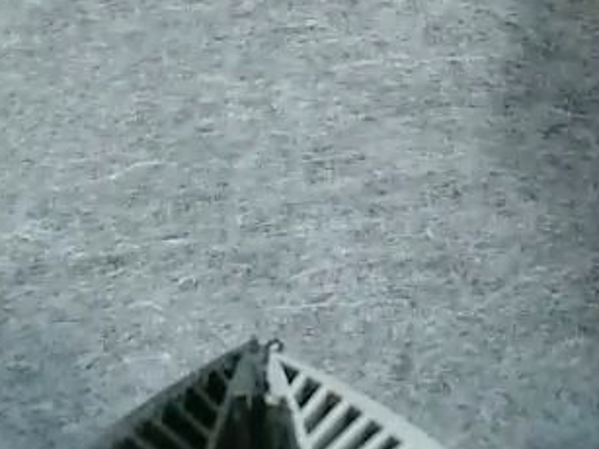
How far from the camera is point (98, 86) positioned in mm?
248

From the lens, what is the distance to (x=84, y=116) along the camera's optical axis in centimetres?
24.2

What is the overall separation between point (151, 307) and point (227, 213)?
3.2cm

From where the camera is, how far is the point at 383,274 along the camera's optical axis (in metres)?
0.216

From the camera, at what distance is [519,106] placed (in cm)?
24.9

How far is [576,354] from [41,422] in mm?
123

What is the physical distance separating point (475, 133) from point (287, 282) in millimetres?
71

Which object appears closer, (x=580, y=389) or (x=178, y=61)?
(x=580, y=389)

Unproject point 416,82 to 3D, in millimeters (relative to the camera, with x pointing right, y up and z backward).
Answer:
(34, 41, -252)

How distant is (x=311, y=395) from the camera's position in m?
0.119

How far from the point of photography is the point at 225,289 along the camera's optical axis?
21.3 centimetres

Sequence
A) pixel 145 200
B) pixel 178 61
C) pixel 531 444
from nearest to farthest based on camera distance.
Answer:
1. pixel 531 444
2. pixel 145 200
3. pixel 178 61

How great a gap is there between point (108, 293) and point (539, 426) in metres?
0.105

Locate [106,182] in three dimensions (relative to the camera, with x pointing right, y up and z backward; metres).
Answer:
(-0.050, 0.011, -0.229)

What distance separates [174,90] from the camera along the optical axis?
0.812 feet

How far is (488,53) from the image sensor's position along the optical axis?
260 millimetres

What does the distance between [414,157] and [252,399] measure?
0.427 ft

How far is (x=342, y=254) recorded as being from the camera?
0.719 feet

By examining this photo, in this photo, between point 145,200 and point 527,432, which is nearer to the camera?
point 527,432

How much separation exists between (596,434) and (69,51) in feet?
0.571

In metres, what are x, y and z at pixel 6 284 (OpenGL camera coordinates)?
(-0.070, -0.014, -0.212)

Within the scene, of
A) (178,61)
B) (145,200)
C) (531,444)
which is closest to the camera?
(531,444)
